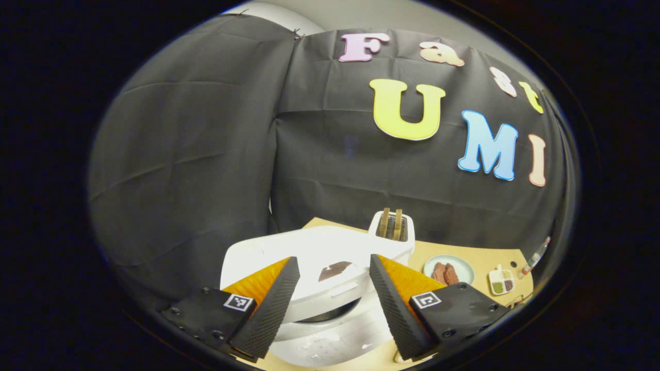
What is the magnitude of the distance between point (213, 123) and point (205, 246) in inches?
26.66

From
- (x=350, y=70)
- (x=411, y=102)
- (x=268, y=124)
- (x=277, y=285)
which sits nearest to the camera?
(x=277, y=285)

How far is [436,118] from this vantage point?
532 millimetres

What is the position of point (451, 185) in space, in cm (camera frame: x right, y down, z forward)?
(52.2, -1.3, 57.4)

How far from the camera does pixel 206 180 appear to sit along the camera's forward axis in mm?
595

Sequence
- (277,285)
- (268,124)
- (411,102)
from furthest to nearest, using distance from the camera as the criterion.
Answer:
(268,124) → (411,102) → (277,285)

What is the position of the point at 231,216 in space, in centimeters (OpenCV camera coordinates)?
(-52.7, 16.8, 75.2)

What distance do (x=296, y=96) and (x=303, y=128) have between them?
0.238m

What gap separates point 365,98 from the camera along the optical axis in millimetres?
644

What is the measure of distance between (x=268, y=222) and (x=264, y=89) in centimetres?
92.4

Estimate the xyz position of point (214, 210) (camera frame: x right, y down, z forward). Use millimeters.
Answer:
(-570, 123, 654)

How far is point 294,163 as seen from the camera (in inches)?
34.67

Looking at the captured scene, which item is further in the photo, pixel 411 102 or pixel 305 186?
pixel 305 186

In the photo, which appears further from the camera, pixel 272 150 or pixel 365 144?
pixel 272 150

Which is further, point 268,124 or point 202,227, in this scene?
point 268,124

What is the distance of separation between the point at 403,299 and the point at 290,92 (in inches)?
41.81

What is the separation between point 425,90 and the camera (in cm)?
51.2

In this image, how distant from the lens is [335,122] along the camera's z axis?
28.91 inches

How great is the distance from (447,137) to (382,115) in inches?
12.22

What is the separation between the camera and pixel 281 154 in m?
0.907

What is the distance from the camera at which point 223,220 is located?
706mm

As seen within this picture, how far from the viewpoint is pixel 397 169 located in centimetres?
67.2

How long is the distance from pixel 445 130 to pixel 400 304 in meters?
0.740
